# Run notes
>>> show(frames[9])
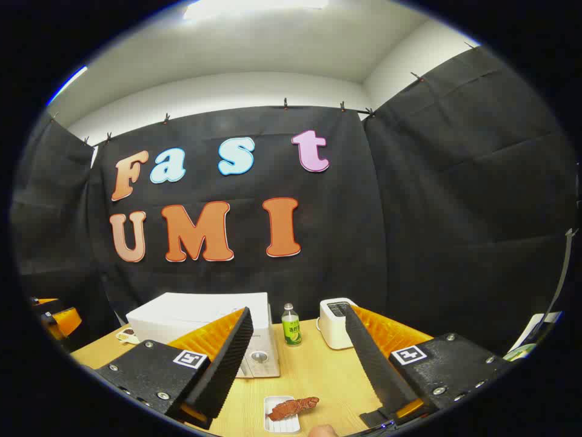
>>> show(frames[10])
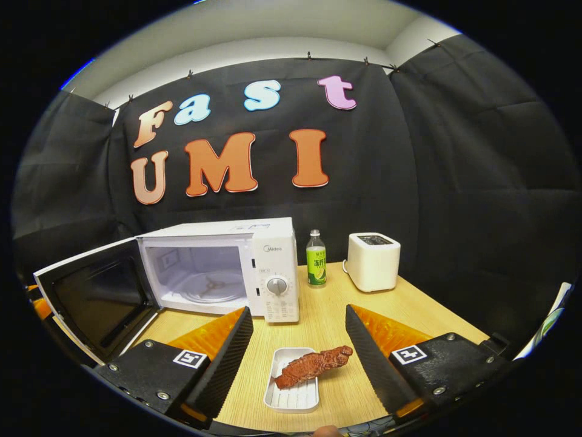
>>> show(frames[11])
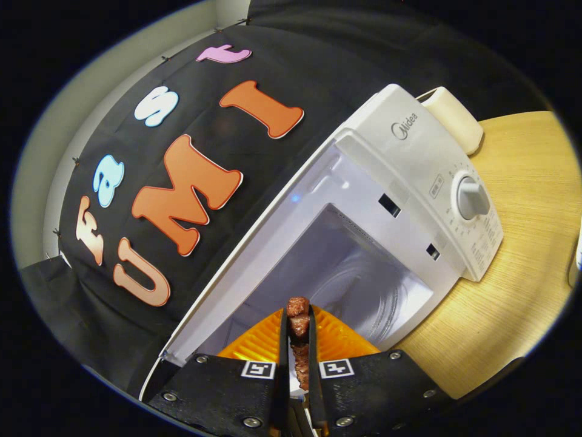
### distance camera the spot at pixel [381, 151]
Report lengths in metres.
0.101 m.

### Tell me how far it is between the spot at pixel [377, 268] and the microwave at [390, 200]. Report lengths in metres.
0.183 m.

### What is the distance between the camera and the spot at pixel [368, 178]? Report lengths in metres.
0.129 m.

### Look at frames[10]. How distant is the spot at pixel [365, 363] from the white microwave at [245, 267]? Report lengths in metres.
0.348 m.

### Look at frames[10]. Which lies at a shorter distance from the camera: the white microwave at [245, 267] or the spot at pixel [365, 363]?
The spot at pixel [365, 363].

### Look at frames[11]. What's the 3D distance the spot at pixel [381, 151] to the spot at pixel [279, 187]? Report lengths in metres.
0.482 m.

